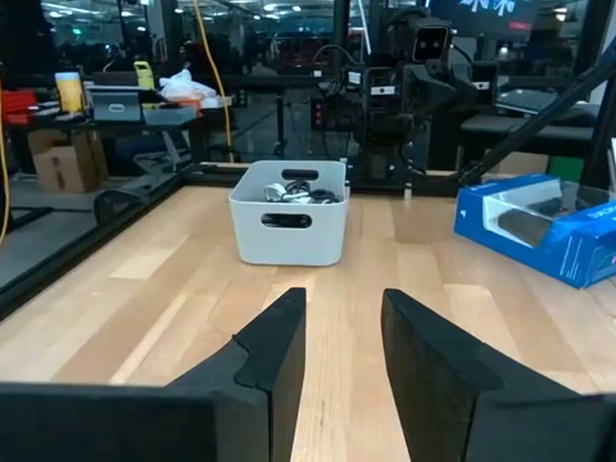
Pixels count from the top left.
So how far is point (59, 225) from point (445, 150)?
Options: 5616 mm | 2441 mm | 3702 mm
2441 mm
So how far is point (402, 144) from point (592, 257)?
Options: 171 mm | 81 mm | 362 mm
362 mm
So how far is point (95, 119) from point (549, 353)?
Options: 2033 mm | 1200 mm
2033 mm
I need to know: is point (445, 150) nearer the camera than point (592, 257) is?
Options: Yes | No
No
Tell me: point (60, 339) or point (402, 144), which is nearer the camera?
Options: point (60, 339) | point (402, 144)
point (60, 339)
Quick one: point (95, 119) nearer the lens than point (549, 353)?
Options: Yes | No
No
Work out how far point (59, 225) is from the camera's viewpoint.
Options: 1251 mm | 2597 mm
2597 mm
